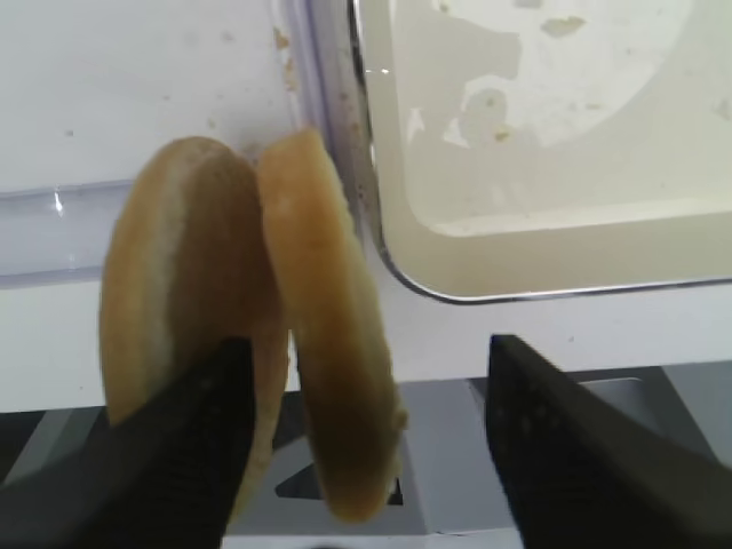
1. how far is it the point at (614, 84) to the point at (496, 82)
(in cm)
Around 3.4cm, point to point.
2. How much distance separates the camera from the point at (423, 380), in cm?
The camera is 23.2cm from the point at (423, 380).
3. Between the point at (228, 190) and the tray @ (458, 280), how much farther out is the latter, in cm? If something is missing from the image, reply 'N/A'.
Looks like 4.2cm.
